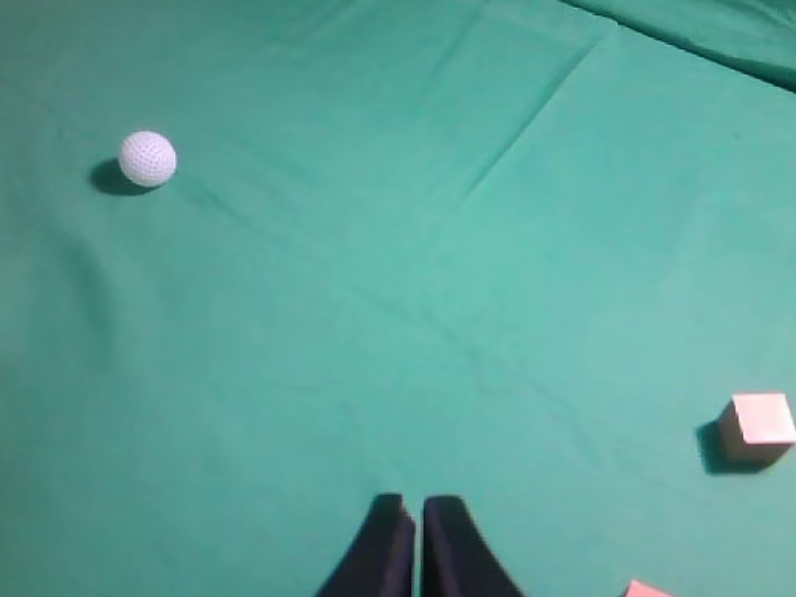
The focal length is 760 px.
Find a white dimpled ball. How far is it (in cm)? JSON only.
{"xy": [148, 160], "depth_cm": 56.3}
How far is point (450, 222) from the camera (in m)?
0.57
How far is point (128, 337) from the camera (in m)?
0.51
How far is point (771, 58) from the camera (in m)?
0.65
